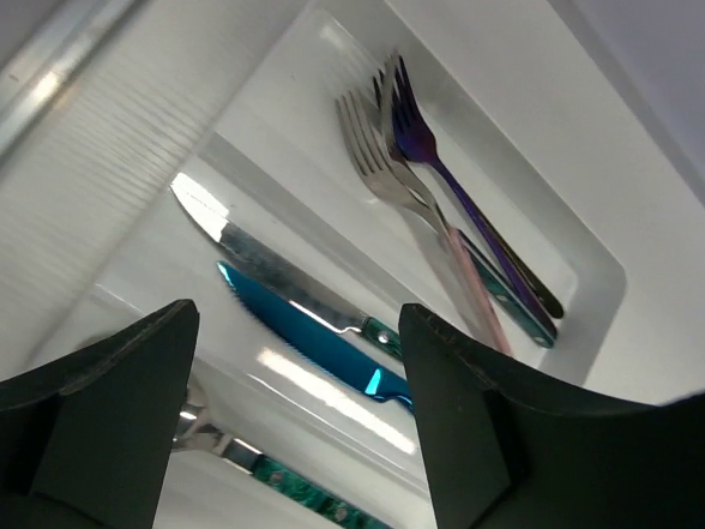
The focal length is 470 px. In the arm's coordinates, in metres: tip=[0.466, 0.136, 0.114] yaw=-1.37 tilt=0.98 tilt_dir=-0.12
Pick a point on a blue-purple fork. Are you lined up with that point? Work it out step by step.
Blue-purple fork: pixel (415, 139)
Where the gripper would land, going straight down: (230, 297)
Error right in the image ≈ 0.099 m
Error up in the image ≈ 0.086 m
Image right, in the arm's axes = (cos(yaw), sin(yaw)) = (cos(-1.37), sin(-1.37)) = (0.199, -0.980)
Image up, in the arm's axes = (-sin(yaw), cos(yaw)) = (0.980, 0.199)
Move = error right × image right + error up × image up = 0.099 × (0.199, -0.980) + 0.086 × (0.980, 0.199) = (0.104, -0.080) m
New position = tip + move = (0.466, 0.136) + (0.104, -0.080) = (0.570, 0.056) m
Length of the move = √(0.104² + (-0.080)²) = 0.131 m
Lined up (within 0.02 m)? 0.131 ≥ 0.02, so no
